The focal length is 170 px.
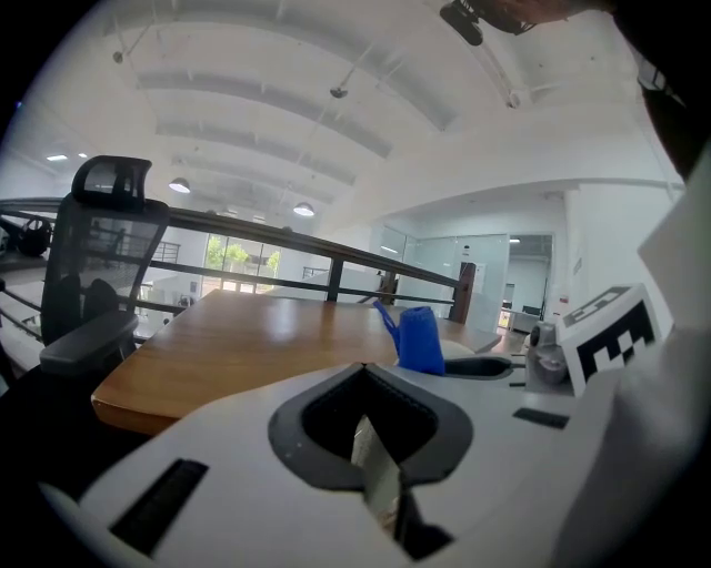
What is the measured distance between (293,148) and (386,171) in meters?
2.176

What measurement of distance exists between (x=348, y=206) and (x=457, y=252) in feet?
9.944

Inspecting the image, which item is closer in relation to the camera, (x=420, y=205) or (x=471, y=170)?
(x=471, y=170)

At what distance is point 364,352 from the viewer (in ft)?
0.965

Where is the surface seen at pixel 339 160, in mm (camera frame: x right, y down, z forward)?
(-455, -2902, 3474)

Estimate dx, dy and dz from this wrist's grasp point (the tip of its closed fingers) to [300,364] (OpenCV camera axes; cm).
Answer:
(-9.0, 6.3, 10.6)

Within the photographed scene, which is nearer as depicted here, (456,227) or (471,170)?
(471,170)

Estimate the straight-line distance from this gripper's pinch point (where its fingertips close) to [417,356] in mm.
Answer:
60

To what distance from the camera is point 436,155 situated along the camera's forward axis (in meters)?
2.128

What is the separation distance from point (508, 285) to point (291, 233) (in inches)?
288.43

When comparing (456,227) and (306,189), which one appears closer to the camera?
(456,227)

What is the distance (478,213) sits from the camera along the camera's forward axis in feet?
10.473

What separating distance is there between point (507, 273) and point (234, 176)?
7108mm

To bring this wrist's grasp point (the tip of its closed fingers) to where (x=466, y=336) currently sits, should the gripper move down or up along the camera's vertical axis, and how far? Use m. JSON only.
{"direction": "down", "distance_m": 0.125}

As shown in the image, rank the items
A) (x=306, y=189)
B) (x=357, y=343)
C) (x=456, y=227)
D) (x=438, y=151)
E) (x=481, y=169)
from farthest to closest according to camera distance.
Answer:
(x=306, y=189)
(x=456, y=227)
(x=438, y=151)
(x=481, y=169)
(x=357, y=343)

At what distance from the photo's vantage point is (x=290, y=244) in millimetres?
702

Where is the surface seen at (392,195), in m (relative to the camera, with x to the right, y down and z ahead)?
(0.637, -1.613, 2.905)

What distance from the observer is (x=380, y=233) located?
3959mm

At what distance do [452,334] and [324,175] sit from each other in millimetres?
4693

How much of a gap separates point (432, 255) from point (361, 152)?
305.1 cm

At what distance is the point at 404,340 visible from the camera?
150mm

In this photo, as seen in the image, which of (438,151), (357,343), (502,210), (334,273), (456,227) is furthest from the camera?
(456,227)

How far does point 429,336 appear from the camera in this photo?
0.480ft

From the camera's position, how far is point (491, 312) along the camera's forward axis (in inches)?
110.54

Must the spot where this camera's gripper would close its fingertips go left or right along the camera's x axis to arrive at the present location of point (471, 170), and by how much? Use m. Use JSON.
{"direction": "right", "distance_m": 1.418}

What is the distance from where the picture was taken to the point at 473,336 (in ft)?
1.584

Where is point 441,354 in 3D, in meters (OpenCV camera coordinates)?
(0.081, 0.071, 0.147)
